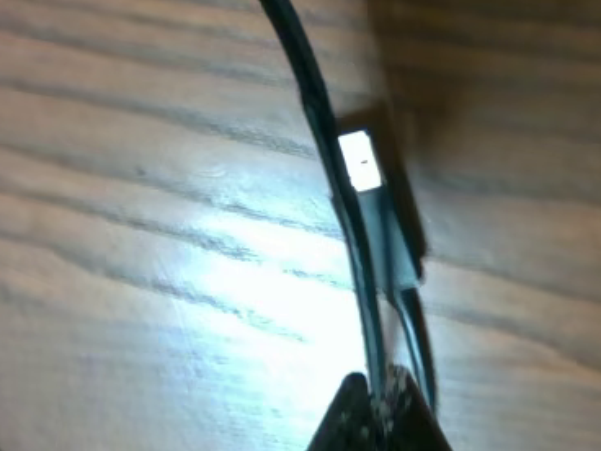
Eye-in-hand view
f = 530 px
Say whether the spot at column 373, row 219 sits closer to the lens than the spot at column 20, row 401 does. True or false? true
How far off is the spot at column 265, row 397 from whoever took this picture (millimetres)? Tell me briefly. About 157 millimetres from the camera.
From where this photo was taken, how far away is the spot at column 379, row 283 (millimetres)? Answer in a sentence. The depth is 132 millimetres.
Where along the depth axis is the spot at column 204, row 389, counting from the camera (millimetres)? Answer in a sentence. I'd say 160 millimetres.
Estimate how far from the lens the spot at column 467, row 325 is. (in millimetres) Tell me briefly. Around 135 millimetres.
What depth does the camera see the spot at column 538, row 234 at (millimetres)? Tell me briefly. Roughly 122 millimetres from the viewpoint.
